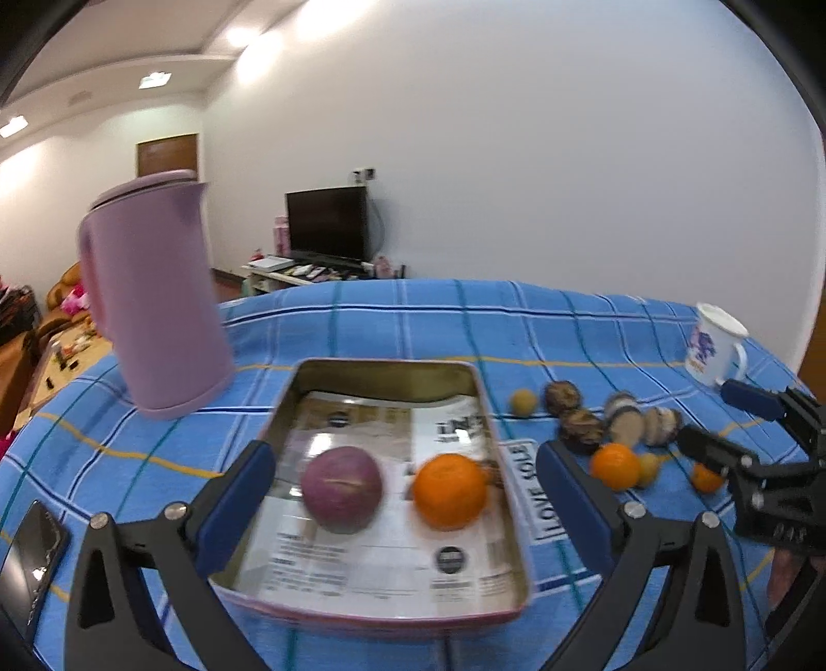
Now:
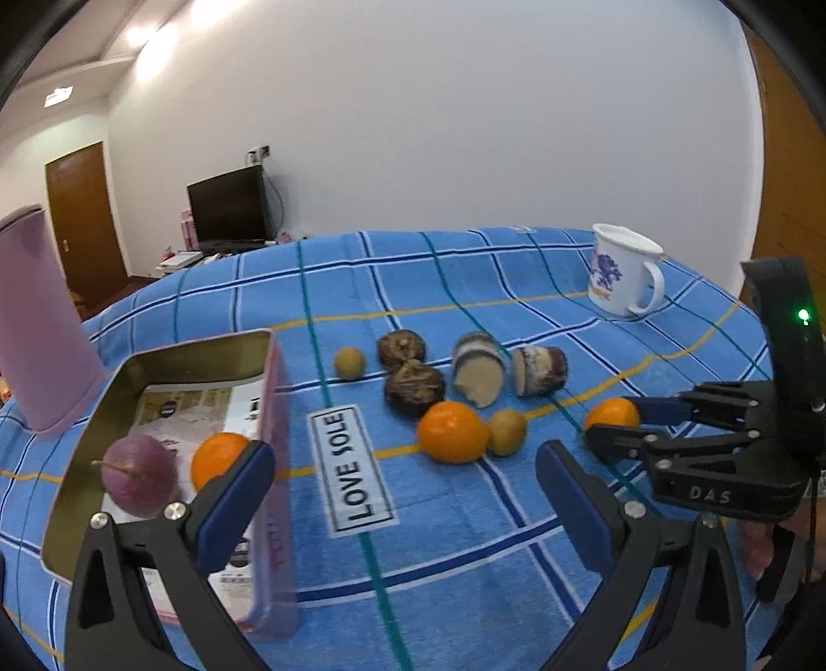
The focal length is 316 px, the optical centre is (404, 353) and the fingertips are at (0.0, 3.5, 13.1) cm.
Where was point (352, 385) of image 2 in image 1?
[526, 422]
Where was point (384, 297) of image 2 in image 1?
[537, 348]
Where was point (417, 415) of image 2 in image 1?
[587, 452]
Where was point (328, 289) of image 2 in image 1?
[489, 331]
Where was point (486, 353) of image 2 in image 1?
[635, 409]
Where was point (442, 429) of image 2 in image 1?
[614, 464]
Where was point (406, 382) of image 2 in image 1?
[581, 425]
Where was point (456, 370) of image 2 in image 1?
[612, 419]
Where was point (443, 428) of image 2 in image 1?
[614, 463]
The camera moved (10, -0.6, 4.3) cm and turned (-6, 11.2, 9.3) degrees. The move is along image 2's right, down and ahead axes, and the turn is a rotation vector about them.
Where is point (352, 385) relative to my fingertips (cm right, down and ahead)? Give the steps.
Same point in image 1: (526, 422)
Lens distortion: too large to triangulate
Depth by eye ≈ 23.9 cm
Right of the camera = (x - centre x) × depth / focal length = (352 - 404) × 23.9 / 316 = -3.9 cm
Down from the camera = (y - centre y) × depth / focal length = (385 - 353) × 23.9 / 316 = 2.4 cm
Offset = (right, down, depth) - fingertips = (-3.9, 2.4, 23.9) - (0.0, 3.5, 13.1) = (-3.9, -1.1, 10.8) cm
Is that point where the fingertips would close? no
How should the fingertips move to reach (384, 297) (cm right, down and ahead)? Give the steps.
Same point in image 1: (537, 348)
Lens distortion: too large to triangulate
Depth by eye ≈ 33.0 cm
Right of the camera = (x - centre x) × depth / focal length = (384 - 404) × 33.0 / 316 = -2.1 cm
Down from the camera = (y - centre y) × depth / focal length = (297 - 353) × 33.0 / 316 = -5.8 cm
Offset = (right, down, depth) - fingertips = (-2.1, -5.8, 33.0) - (0.0, 3.5, 13.1) = (-2.1, -9.3, 19.9) cm
Is that point where the fingertips would close? no
